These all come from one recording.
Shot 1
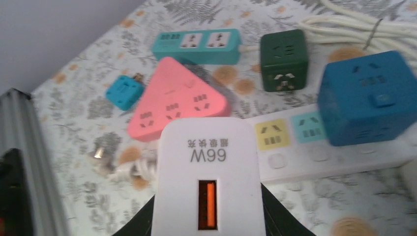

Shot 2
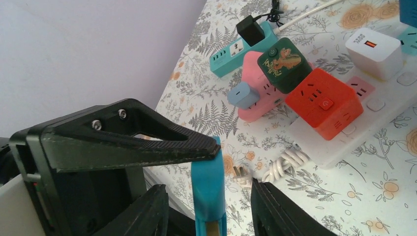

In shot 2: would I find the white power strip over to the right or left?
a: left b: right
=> b: right
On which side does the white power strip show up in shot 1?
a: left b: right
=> b: right
